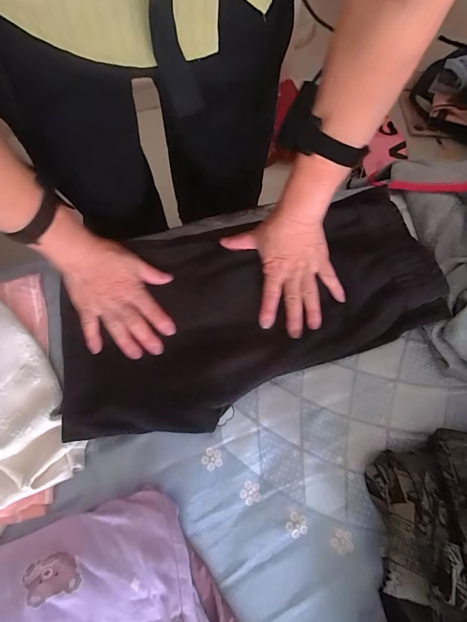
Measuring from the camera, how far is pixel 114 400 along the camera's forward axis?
0.42 m

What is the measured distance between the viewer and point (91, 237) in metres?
0.43

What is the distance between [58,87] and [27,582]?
50.5 cm

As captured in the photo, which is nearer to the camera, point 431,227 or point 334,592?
point 334,592

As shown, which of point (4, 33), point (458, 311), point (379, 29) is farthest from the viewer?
point (458, 311)

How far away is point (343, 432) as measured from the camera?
0.43 metres

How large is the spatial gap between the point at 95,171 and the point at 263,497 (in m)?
0.46

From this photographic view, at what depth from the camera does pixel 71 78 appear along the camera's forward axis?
411 mm

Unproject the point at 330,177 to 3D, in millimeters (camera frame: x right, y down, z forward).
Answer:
(104, -144, 396)

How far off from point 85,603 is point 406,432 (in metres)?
0.37

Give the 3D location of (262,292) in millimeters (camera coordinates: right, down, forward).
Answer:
(38, -24, 479)

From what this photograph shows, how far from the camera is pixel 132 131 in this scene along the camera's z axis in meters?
0.52

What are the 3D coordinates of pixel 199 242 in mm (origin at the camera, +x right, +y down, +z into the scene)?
(-46, -95, 508)

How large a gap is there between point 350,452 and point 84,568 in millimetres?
295

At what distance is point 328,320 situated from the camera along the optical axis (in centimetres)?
46.8

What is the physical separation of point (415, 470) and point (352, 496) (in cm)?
7.4

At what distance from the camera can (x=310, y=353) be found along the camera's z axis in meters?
0.46

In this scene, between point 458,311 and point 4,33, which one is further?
point 458,311

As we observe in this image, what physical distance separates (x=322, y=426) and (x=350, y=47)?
1.239ft

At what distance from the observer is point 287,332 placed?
18.33 inches

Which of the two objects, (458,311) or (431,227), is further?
(431,227)

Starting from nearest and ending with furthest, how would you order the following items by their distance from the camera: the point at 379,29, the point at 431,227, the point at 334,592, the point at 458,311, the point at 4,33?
the point at 379,29
the point at 4,33
the point at 334,592
the point at 458,311
the point at 431,227

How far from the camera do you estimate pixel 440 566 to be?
325 mm
